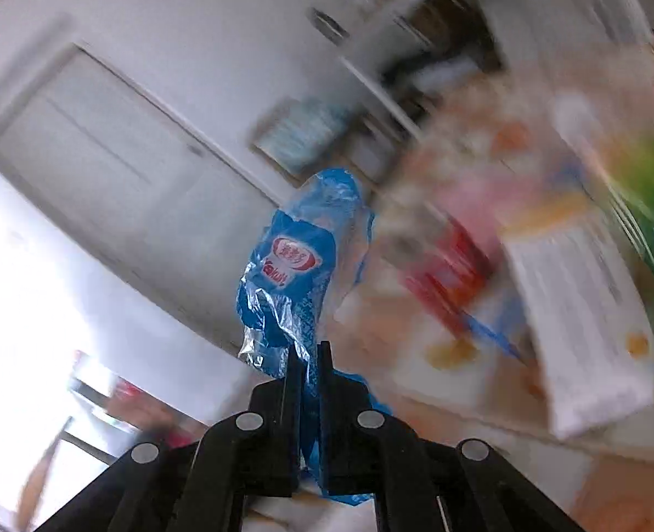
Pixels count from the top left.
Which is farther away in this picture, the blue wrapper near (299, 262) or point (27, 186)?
That's point (27, 186).
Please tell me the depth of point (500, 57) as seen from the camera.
Roughly 1.0m from the viewpoint.
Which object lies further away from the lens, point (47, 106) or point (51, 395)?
That would be point (51, 395).
